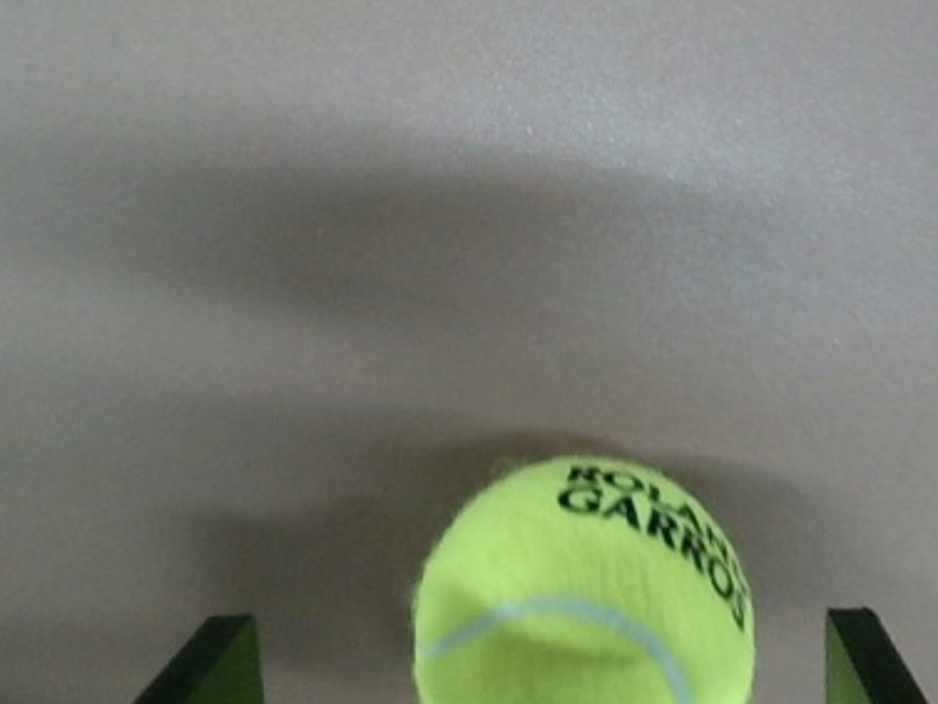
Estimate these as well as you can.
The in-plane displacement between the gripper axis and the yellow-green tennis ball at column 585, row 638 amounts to 0.7 centimetres to the right and 0.2 centimetres down.
